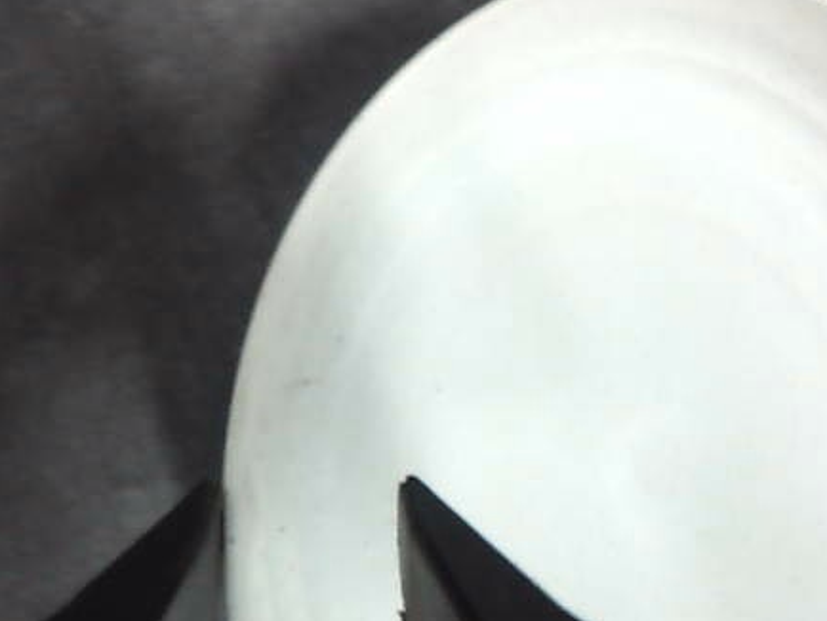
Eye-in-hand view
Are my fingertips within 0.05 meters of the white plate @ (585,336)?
no

